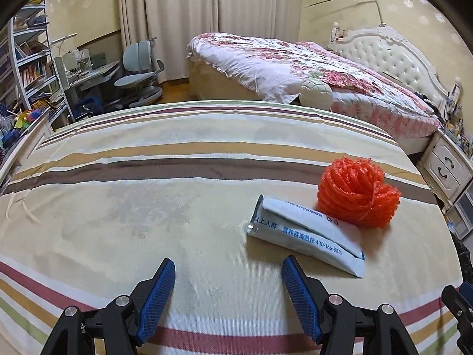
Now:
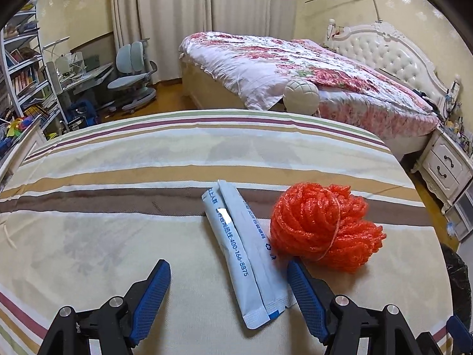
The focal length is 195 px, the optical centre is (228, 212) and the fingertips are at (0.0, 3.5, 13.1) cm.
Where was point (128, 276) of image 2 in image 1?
[199, 232]
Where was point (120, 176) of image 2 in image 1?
[169, 148]
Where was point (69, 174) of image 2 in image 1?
[105, 149]
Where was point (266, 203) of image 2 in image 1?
[312, 174]
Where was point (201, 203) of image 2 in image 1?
[258, 171]
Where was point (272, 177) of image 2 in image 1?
[312, 155]
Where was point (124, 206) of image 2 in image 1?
[183, 172]
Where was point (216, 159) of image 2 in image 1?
[263, 139]
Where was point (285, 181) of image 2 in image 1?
[323, 159]
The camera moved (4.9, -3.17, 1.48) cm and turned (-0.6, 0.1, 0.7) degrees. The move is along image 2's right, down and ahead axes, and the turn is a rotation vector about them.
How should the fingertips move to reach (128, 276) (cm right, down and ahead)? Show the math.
Same point in image 1: (199, 232)
Lens distortion: too large to triangulate
Depth by eye ~ 11.9 cm
Right of the camera ~ -7.0 cm
Down from the camera ~ 4.5 cm
Offset = (right, down, depth) - fingertips = (-7.0, 4.5, 11.9) - (0.0, 3.5, 13.1) = (-7.0, 1.0, -1.2) cm
Between the fingers? no
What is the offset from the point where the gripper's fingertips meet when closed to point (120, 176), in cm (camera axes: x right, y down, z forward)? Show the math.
Same point in image 1: (169, 148)
Lens distortion: too large to triangulate
Depth by eye ~ 18.0 cm
Right of the camera ~ -11.4 cm
Down from the camera ~ -3.8 cm
Offset = (right, down, depth) - fingertips = (-11.4, -3.8, 18.0) - (0.0, 3.5, 13.1) = (-11.4, -7.3, 4.9) cm
Between the fingers? no
